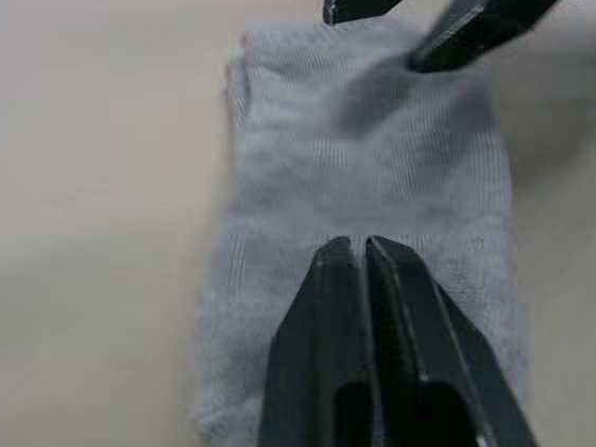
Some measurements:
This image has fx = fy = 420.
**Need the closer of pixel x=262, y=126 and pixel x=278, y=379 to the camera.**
Pixel x=278, y=379

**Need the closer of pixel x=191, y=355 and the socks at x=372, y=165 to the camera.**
Pixel x=191, y=355

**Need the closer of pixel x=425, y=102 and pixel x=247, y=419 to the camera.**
Pixel x=247, y=419

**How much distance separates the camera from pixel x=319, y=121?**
Around 5.3 inches

